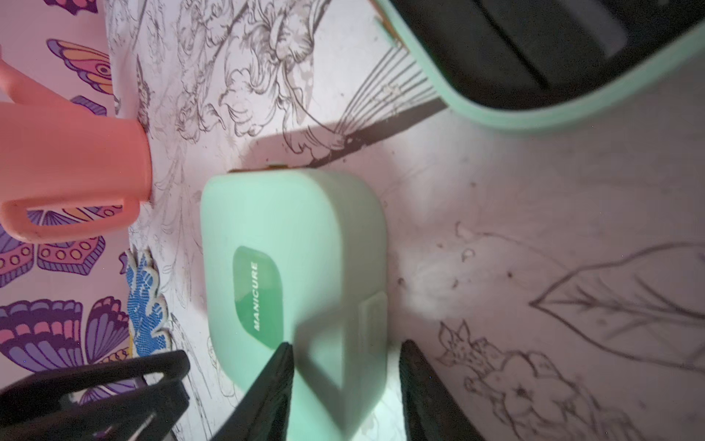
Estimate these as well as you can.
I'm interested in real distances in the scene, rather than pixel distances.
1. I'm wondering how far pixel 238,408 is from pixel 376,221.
0.066 metres
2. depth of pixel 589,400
0.065 metres
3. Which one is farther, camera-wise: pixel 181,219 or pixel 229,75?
pixel 181,219
